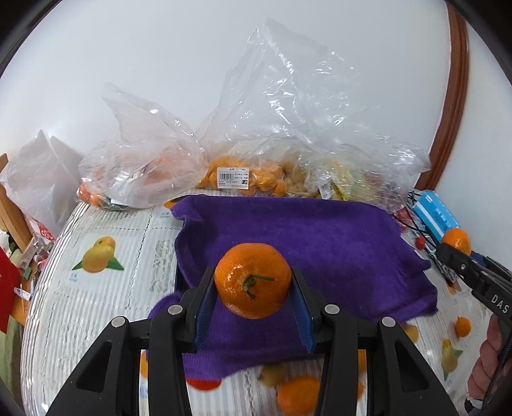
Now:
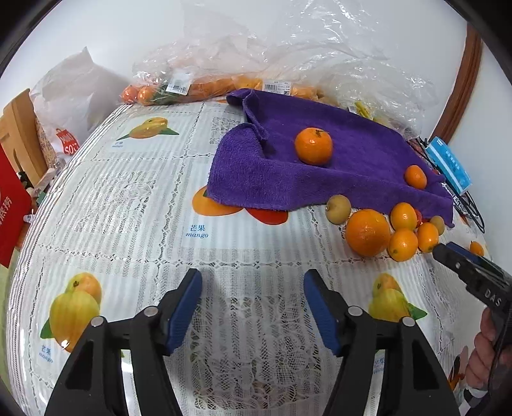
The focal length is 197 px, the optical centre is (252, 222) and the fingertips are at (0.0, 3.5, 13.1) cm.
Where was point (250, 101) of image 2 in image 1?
[186, 234]
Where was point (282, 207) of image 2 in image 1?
[213, 379]
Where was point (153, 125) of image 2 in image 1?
[102, 250]
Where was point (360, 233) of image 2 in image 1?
[285, 407]
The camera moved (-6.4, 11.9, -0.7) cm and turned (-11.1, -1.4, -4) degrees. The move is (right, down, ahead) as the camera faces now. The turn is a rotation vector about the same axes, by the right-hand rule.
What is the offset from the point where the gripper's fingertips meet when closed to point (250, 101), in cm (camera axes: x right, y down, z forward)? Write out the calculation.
Same point in image 1: (186, 234)
Lens distortion: too large to triangulate
Depth by eye: about 21.3 cm
Right of the camera: about -0.3 cm
Down from the camera: about -15.0 cm
From the fingertips = (right, down, depth) - fingertips = (-0.3, -15.0, 21.3) - (0.0, 3.5, 13.1) = (-0.3, -18.5, 8.2) cm
Between the fingers? no
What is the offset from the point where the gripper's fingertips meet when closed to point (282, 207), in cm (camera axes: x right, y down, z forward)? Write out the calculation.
Same point in image 1: (213, 379)
Lens distortion: too large to triangulate
Depth by eye: about 16.1 cm
Right of the camera = (x - centre x) * depth / focal length = (282 - 252) * 16.1 / 197 = 2.5 cm
Down from the camera = (y - centre y) * depth / focal length = (207 - 222) * 16.1 / 197 = -1.2 cm
From the fingertips = (right, down, depth) - fingertips = (2.5, -1.2, 16.1) - (0.0, 3.5, 13.1) = (2.5, -4.7, 3.0) cm
Between the fingers? no
